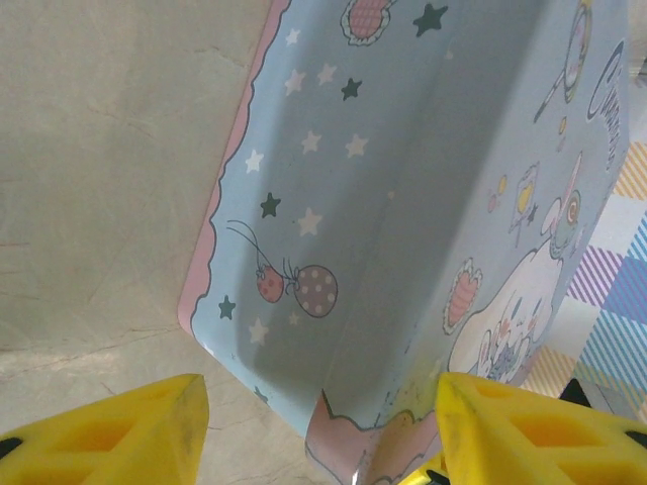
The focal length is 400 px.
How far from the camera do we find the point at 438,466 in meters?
0.19

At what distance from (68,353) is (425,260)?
0.09 m

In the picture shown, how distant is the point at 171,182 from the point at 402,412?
0.265 feet

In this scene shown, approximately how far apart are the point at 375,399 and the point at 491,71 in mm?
63

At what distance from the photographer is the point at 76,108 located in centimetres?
8.5

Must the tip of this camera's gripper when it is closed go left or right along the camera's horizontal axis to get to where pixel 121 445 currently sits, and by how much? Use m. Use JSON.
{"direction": "left", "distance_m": 0.031}

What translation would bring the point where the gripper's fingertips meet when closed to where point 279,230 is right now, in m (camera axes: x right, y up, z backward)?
(-0.010, 0.038, -0.003)

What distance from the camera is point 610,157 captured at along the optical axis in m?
0.15

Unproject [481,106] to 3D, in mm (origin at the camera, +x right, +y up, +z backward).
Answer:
(28, 24, -68)

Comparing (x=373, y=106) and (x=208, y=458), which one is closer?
(x=373, y=106)

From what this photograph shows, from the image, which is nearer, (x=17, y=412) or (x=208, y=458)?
(x=17, y=412)

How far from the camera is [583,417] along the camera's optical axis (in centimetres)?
6.7

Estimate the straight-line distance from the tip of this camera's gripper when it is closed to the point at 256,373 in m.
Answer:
0.02

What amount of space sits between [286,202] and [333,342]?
1.35 inches

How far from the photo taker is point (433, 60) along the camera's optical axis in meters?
0.07

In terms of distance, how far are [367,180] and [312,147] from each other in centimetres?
1.8

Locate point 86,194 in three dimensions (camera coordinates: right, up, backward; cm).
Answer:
(-5.4, 1.2, -9.2)

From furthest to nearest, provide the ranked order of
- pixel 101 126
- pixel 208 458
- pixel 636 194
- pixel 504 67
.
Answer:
pixel 636 194 > pixel 208 458 > pixel 101 126 > pixel 504 67

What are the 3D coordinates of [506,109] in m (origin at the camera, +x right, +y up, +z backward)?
(0.032, 0.023, -0.066)

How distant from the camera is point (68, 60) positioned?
8.1 cm

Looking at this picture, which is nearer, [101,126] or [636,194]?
[101,126]

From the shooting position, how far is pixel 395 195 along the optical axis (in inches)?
2.98

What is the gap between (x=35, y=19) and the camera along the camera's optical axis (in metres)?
0.07

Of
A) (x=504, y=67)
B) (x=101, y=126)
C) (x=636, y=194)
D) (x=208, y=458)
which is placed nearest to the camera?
(x=504, y=67)

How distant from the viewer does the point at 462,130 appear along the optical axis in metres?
0.07

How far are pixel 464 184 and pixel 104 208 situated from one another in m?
0.08

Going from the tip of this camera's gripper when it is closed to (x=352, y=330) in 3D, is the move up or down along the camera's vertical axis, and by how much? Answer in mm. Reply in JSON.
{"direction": "up", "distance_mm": 18}
